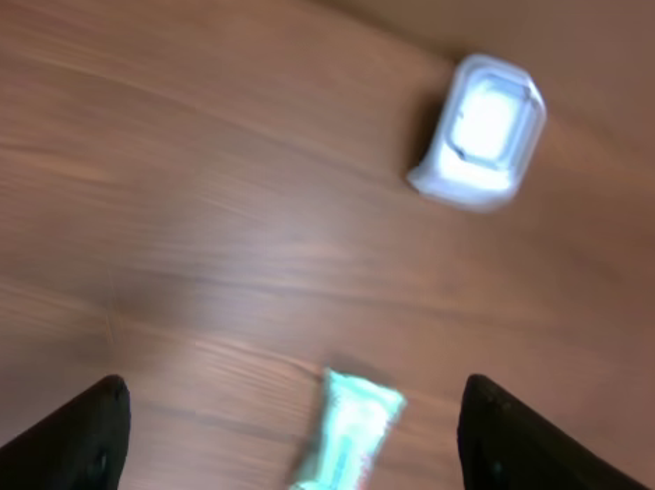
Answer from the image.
Question: How far is the green packet laterally from where the fingertips are? Answer in metres.
Answer: 0.076 meters right

Question: Approach-axis distance from fingertips to the green packet, please. Answer in metres.
Answer: approximately 0.262 meters

Question: For alignment with the green packet, how much vertical motion in the tool frame does the gripper need? Answer in metres.
Answer: 0.275 meters down

